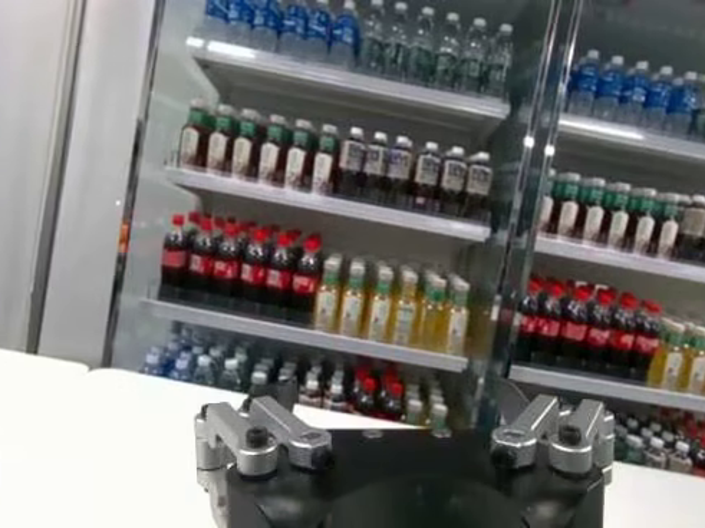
[request] Is distance camera to point [697, 425] smaller than 1 m? Reply YES or NO.
[reply] NO
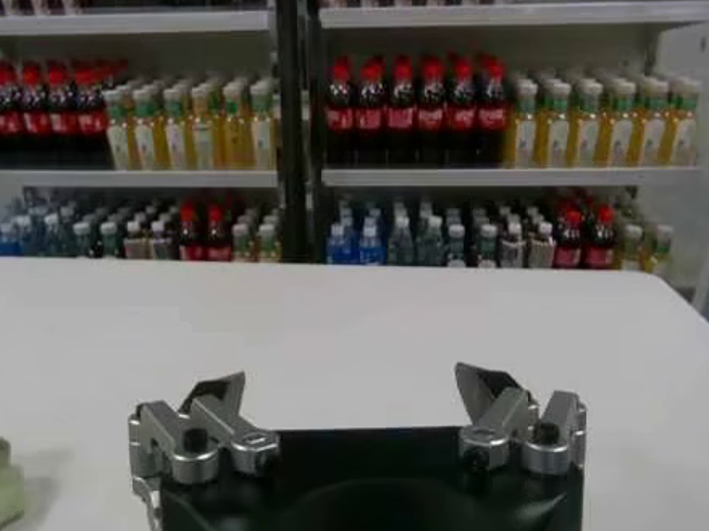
[request] Is distance camera to point [427, 381] smaller than 0.18 m? Reply YES or NO.
[reply] NO
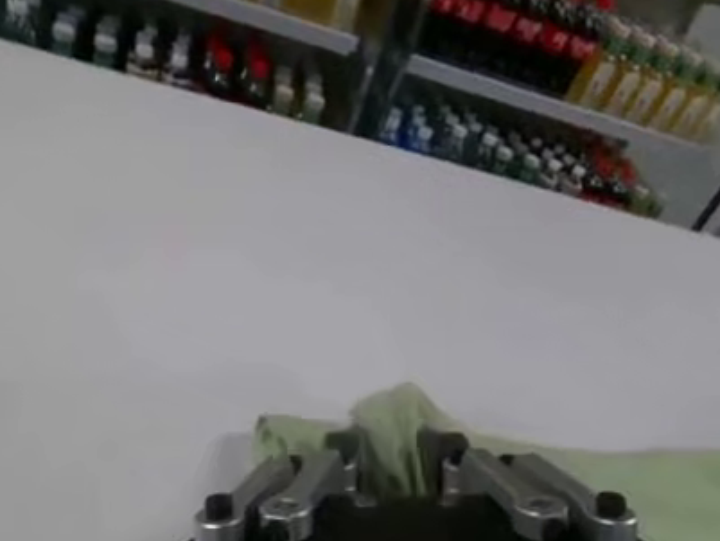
[request] Is distance camera to point [636, 76] smaller than 3 m? Reply YES or NO.
[reply] YES
